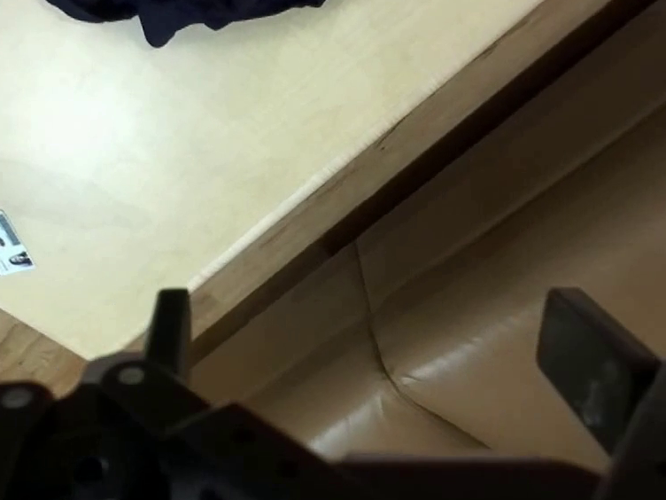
Please give distance of the surface at (589, 219) from the surface at (317, 236). Report lengths in millimetres. Just the number.
610
Need to know how much deeper the surface at (135, 155) is than the surface at (610, 347). Report lengths in millimetres. Just the number.
544
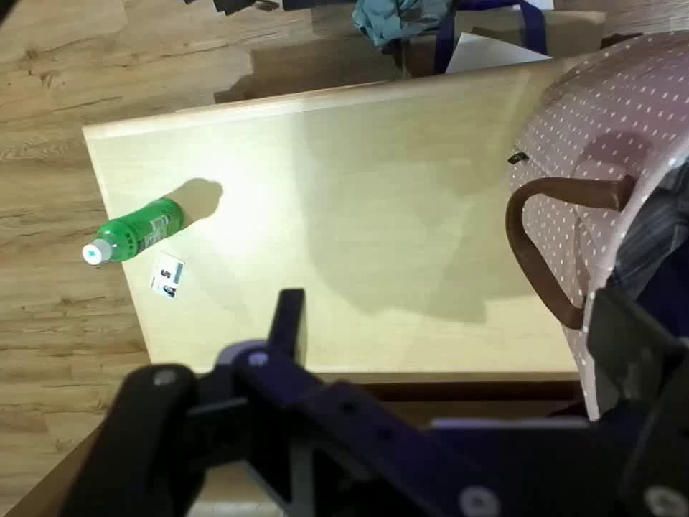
Please give distance of the green bottle seen at (143, 230) from the surface at (329, 238). Report lengths in millimetres. Just the number.
299
Need to know how much deeper the green bottle seen at (143, 230) is than the surface at (661, 244). Report lengths in millimetres. Just the number.
337
